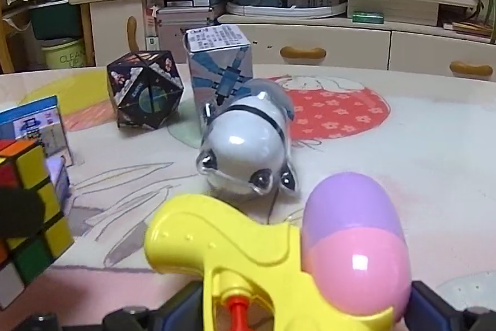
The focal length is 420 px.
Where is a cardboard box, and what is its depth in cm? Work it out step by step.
Location: (219, 52)
Endpoints: (191, 80), (252, 70)
Apparent size = sqrt((252 - 191)**2 + (80 - 70)**2) = 62 px
Real size ~ 4.1 cm
Distance = focal length * real size / apparent size = 420 * 4.1 / 62 = 27.8 cm
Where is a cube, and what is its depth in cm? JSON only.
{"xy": [144, 80], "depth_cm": 27.6}
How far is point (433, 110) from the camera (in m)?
0.33
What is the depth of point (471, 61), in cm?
111.0
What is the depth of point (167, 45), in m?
1.19
